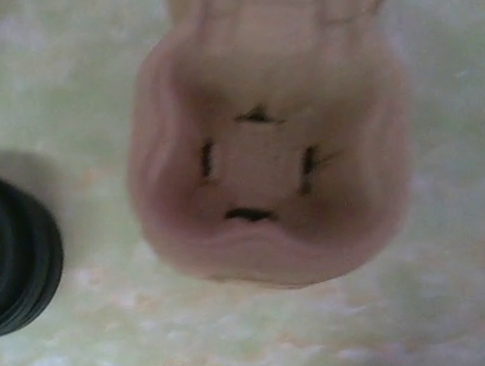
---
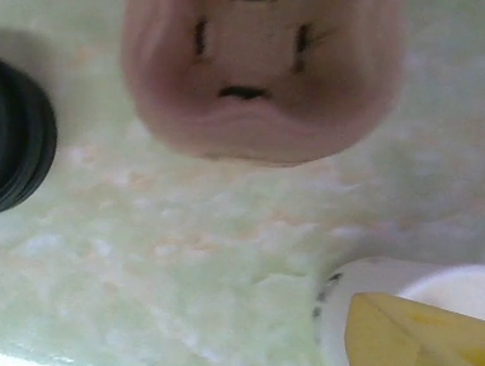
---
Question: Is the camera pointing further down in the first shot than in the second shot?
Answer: no

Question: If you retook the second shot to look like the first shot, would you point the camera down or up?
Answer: up

